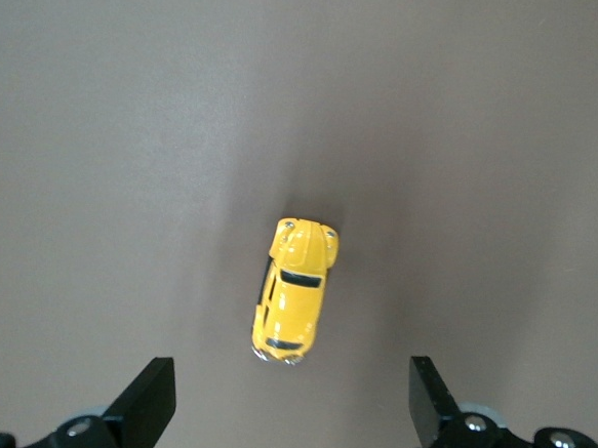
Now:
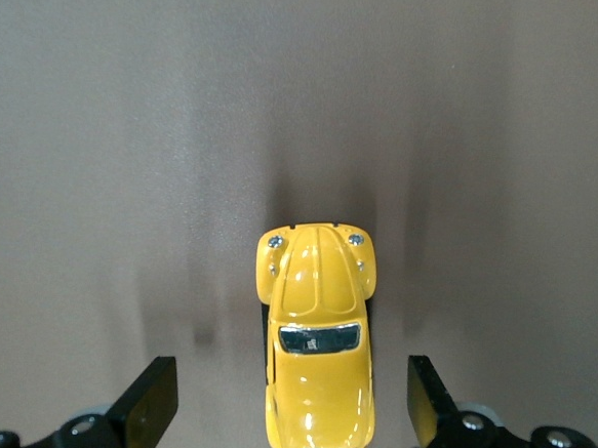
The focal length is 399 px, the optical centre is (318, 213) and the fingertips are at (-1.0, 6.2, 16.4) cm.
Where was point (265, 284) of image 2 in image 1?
[276, 245]
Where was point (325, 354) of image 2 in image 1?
[301, 287]
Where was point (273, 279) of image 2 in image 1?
[282, 244]
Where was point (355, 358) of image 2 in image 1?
[315, 292]
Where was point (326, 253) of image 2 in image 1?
[313, 238]
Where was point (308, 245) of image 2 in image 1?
[305, 231]
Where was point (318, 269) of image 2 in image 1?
[307, 245]
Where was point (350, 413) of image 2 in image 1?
[305, 321]
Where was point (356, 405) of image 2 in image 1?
[309, 318]
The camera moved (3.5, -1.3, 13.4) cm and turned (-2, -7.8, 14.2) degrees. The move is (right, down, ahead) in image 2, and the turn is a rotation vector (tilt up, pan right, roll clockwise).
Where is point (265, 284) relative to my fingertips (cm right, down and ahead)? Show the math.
In image 1: (276, 245)
Lens distortion: small
Corrected for the turn = (276, 245) rotated by (2, 7.8, -14.2) degrees = (337, 234)
Parallax in x = 337 - 265 = 72 px
Pixels from centre = 337 - 318 = 19 px
Depth = (focal length * move right - pixels from centre * move ahead) / parallax = (399 * 3.5 - 19 * 13.4) / 72 = (1396.5 - 254.6) / 72 = 1141.9 / 72 = 15.9 cm
Right of the camera = (x - centre x) * depth / focal length = (265 - 318) * 15.9 / 399 = -2.1 cm
Down from the camera = (y - centre y) * depth / focal length = (284 - 213) * 15.9 / 399 = 2.8 cm
From the fingertips = (right, down, depth) - fingertips = (-2.1, 2.8, 15.9) - (-1.0, 6.2, 16.4) = (-1.1, -3.4, -0.5) cm
Between the fingers? no
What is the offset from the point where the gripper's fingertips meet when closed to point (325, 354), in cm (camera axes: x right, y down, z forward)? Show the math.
In image 1: (301, 287)
Lens distortion: small
Corrected for the turn = (301, 287) rotated by (2, 7.8, -14.2) degrees = (372, 268)
Parallax in y = 268 - 354 = -86 px
Pixels from centre = 268 - 213 = 55 px
Depth = (focal length * move down - pixels from centre * move ahead) / parallax = (399 * (-1.3) - 55 * 13.4) / (-86) = (-518.7 - 737) / (-86) = -1255.7 / (-86) = 14.6 cm
Right of the camera = (x - centre x) * depth / focal length = (325 - 318) * 14.6 / 399 = 0.3 cm
Down from the camera = (y - centre y) * depth / focal length = (354 - 213) * 14.6 / 399 = 5.2 cm
From the fingertips = (right, down, depth) - fingertips = (0.3, 5.2, 14.6) - (-1.0, 6.2, 16.4) = (1.3, -1.0, -1.8) cm
Between the fingers? maybe
